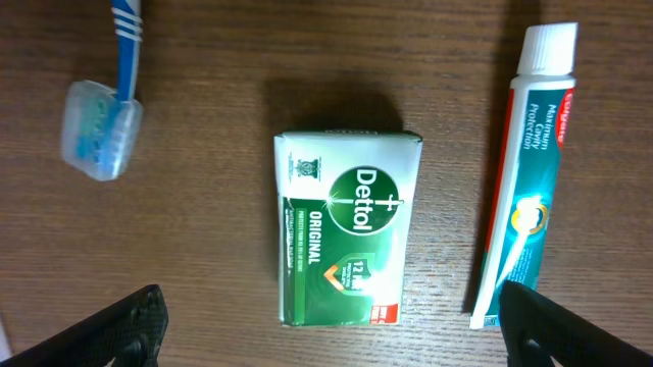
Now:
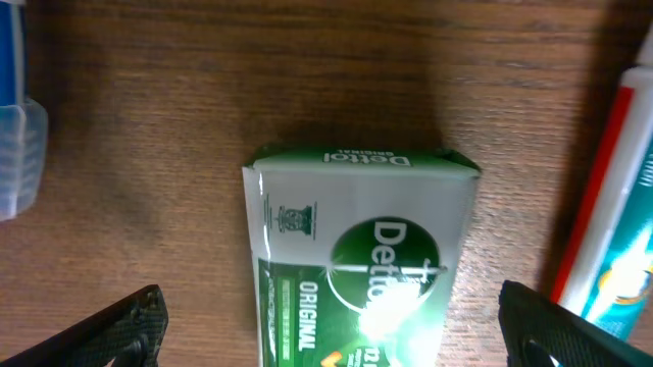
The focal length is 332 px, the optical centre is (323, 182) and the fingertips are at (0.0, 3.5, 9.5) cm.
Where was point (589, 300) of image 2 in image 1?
[506, 234]
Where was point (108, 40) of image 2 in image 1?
[186, 61]
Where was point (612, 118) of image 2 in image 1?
[507, 108]
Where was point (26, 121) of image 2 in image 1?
[133, 112]
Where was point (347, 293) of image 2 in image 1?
[340, 219]
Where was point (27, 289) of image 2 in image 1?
[108, 240]
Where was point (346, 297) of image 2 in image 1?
[340, 222]
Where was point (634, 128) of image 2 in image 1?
[516, 112]
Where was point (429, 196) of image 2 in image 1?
[389, 152]
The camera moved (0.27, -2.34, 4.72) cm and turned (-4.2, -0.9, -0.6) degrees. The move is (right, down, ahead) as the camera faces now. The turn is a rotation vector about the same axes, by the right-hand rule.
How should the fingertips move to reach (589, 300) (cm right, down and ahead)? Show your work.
In image 1: (506, 234)
Lens distortion: small
Without the rotation = (506, 234) rotated by (4.2, 0.9, 0.6) degrees = (511, 212)
Shift in y = 212 − 300 = -88 px
Pixels from centre = 212 − 182 = 30 px
Depth = (focal length × move down − pixels from centre × move ahead) ÷ shift = (332 × (-2.34) − 30 × 4.72) ÷ (-88) = (-776.88 − 141.6) ÷ (-88) = -918.48 ÷ (-88) = 10.4 cm
Right of the camera = (x − centre x) × depth ÷ focal length = (589 − 323) × 10.4 ÷ 332 = 8.3 cm
Down from the camera = (y − centre y) × depth ÷ focal length = (300 − 182) × 10.4 ÷ 332 = 3.7 cm
Offset = (right, down, depth) − fingertips = (8.3, 3.7, 10.4) − (0.0, 3.5, 9.5) = (8.3, 0.2, 0.9) cm
Between the fingers? no
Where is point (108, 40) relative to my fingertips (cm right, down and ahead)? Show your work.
In image 1: (186, 61)
Lens distortion: small
Without the rotation = (186, 61) rotated by (4.2, 0.9, 0.6) degrees = (189, 32)
Shift in x = 189 − 108 = 81 px
Pixels from centre = 189 − 323 = -134 px
Depth = (focal length × move right − pixels from centre × move ahead) ÷ shift = (332 × 0.27 − (-134) × 4.72) ÷ 81 = (89.64 − (-632.48)) ÷ 81 = 722.12 ÷ 81 = 8.9 cm
Right of the camera = (x − centre x) × depth ÷ focal length = (108 − 323) × 8.9 ÷ 332 = -5.8 cm
Down from the camera = (y − centre y) × depth ÷ focal length = (40 − 182) × 8.9 ÷ 332 = -3.8 cm
Offset = (right, down, depth) − fingertips = (-5.8, -3.8, 8.9) − (0.0, 3.5, 9.5) = (-5.8, -7.3, -0.6) cm
Between the fingers? no
